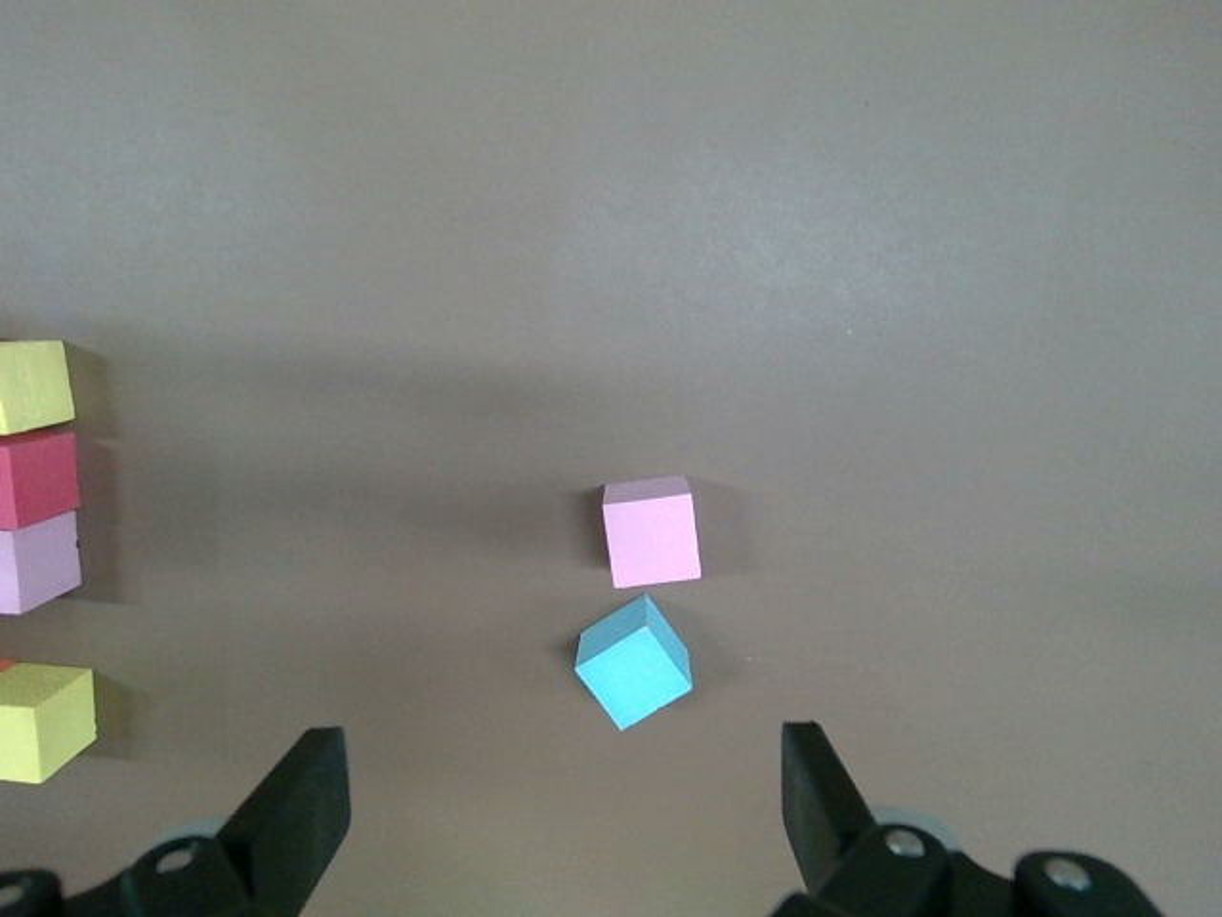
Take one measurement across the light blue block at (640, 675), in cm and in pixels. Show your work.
Actual size: about 7.6 cm
Opposite edges: (605, 617), (660, 707)
Apparent size = sqrt((660 - 605)^2 + (707 - 617)^2) = 105 px
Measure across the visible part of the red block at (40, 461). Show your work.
Actual size: about 6.4 cm
Opposite edges: (40, 430), (40, 520)
Apparent size = 520 - 430 = 90 px
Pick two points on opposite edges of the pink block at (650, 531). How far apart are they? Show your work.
Actual size: about 5.7 cm
Opposite edges: (608, 537), (693, 526)
Apparent size = sqrt((693 - 608)^2 + (537 - 526)^2) = 86 px
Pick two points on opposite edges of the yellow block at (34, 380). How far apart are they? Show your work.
Actual size: about 6.0 cm
Opposite edges: (33, 343), (37, 429)
Apparent size = sqrt((37 - 33)^2 + (429 - 343)^2) = 86 px
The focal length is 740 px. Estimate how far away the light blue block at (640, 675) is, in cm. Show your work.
Depth = focal length * actual size / apparent size = 740 * 7.6 / 105 = 53.6 cm
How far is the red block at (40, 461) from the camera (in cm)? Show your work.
Depth = focal length * actual size / apparent size = 740 * 6.4 / 90 = 52.6 cm
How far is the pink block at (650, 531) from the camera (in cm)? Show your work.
Depth = focal length * actual size / apparent size = 740 * 5.7 / 86 = 49.0 cm
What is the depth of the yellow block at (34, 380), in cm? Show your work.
Depth = focal length * actual size / apparent size = 740 * 6.0 / 86 = 51.6 cm
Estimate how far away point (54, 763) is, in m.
0.562
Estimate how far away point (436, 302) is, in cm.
52.5
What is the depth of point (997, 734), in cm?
58.2
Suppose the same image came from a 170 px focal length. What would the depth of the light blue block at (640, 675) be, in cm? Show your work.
Depth = focal length * actual size / apparent size = 170 * 7.6 / 105 = 12.3 cm
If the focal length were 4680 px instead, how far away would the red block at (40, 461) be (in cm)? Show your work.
Depth = focal length * actual size / apparent size = 4680 * 6.4 / 90 = 332.8 cm
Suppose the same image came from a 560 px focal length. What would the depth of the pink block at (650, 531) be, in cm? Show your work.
Depth = focal length * actual size / apparent size = 560 * 5.7 / 86 = 37.1 cm
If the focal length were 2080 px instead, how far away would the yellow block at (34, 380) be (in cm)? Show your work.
Depth = focal length * actual size / apparent size = 2080 * 6.0 / 86 = 145.1 cm
